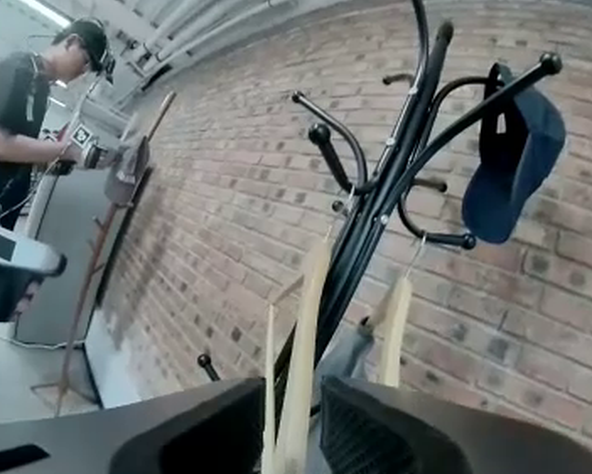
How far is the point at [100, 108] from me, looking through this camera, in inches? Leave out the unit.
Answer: 84.7
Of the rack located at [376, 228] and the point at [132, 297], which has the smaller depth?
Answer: rack located at [376, 228]
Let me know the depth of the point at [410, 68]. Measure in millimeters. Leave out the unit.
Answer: 686
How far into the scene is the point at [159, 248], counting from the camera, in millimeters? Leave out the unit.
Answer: 1214
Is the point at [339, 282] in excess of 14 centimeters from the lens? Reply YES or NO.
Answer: YES
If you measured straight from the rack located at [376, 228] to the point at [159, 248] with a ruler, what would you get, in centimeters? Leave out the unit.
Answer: 121.8
